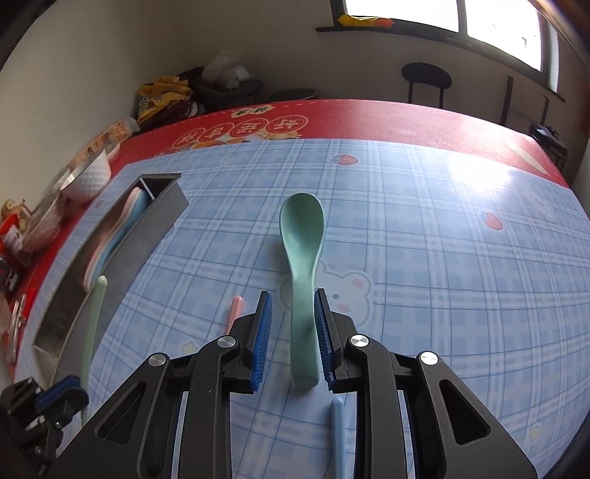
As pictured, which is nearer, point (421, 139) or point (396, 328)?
point (396, 328)

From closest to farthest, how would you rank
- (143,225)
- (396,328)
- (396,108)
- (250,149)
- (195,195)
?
(396,328), (143,225), (195,195), (250,149), (396,108)

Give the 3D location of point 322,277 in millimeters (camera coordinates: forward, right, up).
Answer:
(165, 23, -24)

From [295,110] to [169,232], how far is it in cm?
33.2

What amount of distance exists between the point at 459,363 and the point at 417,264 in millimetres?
83

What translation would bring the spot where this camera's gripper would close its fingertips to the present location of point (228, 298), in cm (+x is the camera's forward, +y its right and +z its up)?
(3.7, -4.9, -0.4)

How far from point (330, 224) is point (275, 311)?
8.8cm

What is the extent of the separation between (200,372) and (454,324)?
0.155 m

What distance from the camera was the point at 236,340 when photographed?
0.079m

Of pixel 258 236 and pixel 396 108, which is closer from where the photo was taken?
pixel 258 236

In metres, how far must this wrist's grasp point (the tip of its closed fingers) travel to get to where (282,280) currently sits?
0.041

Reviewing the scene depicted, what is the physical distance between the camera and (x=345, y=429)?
0.097 m

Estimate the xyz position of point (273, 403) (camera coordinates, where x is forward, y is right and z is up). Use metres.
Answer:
(0.114, -0.011, -0.097)

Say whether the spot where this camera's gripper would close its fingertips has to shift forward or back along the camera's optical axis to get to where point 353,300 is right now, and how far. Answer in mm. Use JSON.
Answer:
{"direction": "forward", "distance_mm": 20}

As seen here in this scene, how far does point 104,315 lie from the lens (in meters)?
0.157

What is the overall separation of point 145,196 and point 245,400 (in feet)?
0.838

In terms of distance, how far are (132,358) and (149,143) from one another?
21.43 inches

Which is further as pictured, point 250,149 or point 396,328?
point 250,149

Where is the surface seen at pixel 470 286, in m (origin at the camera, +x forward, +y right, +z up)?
(0.133, 0.138, -0.032)

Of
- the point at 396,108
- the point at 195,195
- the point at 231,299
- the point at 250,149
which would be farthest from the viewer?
the point at 396,108

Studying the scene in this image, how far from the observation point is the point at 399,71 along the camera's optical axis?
76.2 centimetres

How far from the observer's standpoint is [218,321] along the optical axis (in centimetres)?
15.6

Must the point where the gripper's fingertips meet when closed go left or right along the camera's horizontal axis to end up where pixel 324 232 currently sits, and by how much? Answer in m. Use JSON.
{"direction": "right", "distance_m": 0.024}

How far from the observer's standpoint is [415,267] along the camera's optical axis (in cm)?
15.5

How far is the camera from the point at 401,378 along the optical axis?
6.3 cm

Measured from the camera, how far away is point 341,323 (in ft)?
0.298

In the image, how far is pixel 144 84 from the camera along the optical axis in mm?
697
